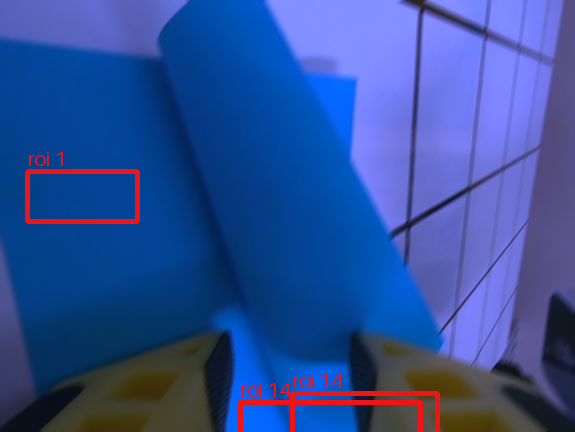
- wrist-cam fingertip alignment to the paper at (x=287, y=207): left: 0.001 m; up: 0.039 m
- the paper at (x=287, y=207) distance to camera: 0.080 m
